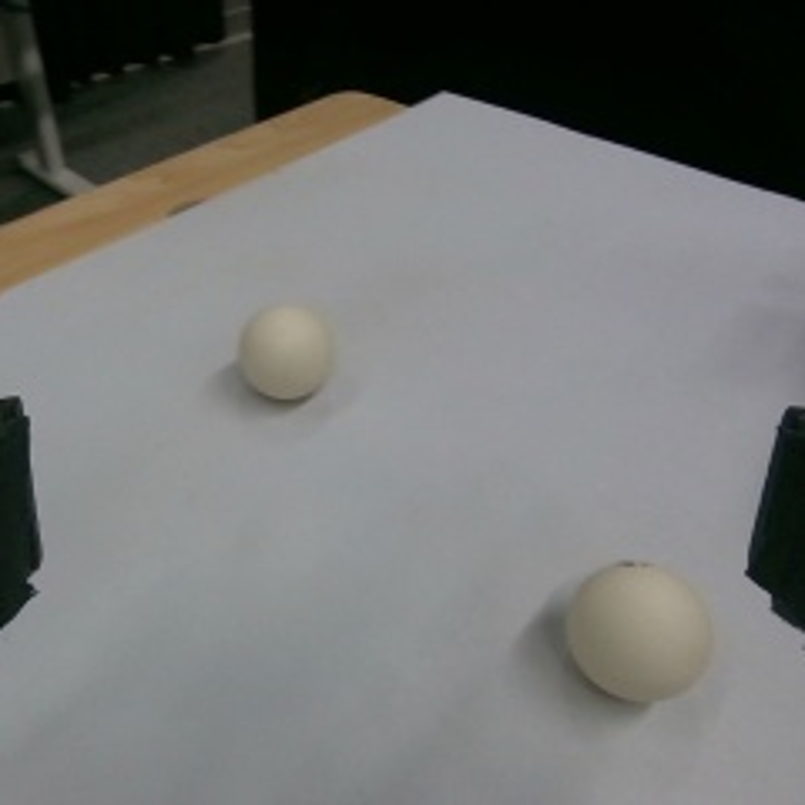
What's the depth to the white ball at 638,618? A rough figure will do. 20 cm
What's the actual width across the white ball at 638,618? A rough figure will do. 4 cm
